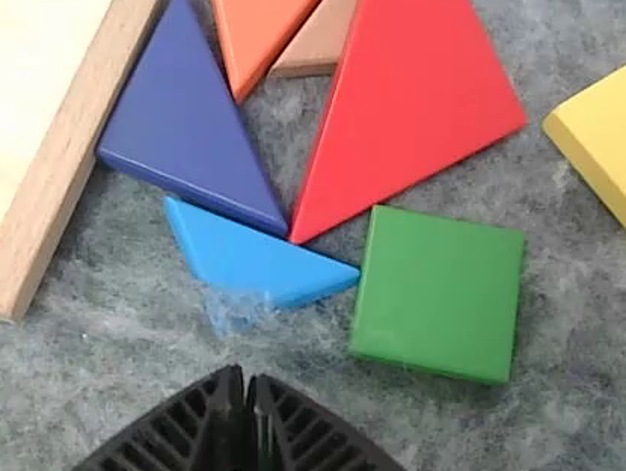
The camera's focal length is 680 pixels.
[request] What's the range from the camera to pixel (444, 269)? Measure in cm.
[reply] 15.6 cm
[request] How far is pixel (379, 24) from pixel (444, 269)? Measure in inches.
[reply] 2.4 in
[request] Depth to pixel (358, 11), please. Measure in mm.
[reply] 168 mm
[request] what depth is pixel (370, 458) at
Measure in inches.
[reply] 4.0 in
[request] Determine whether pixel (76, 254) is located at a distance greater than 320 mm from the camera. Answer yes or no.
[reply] no
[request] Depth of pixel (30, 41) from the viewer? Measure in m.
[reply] 0.165 m
